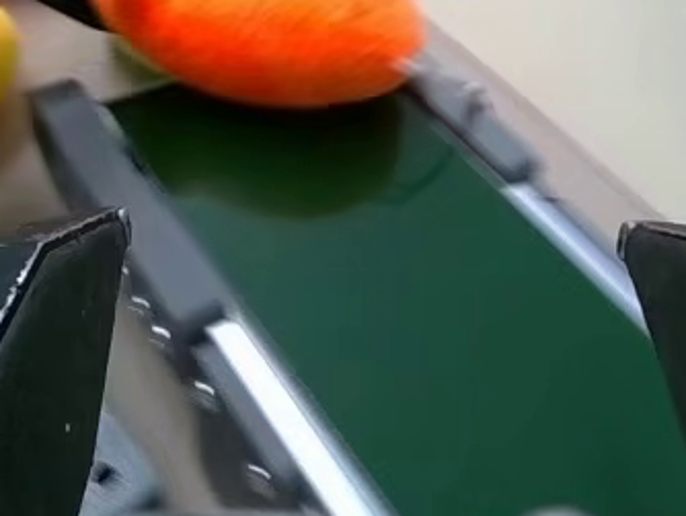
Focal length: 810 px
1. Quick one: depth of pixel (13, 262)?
7.2 centimetres from the camera.
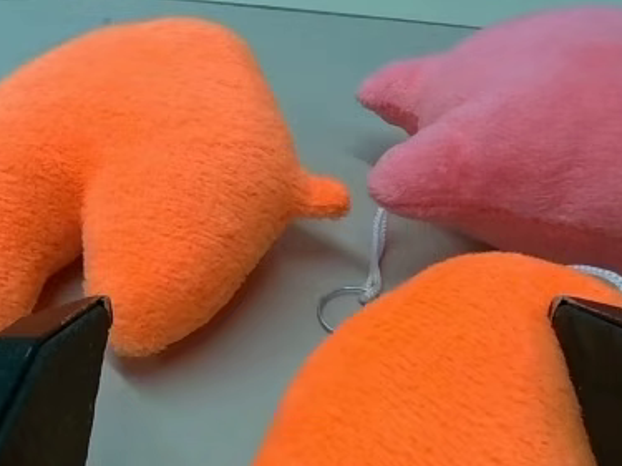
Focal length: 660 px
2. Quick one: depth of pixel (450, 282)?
11.5 centimetres from the camera.
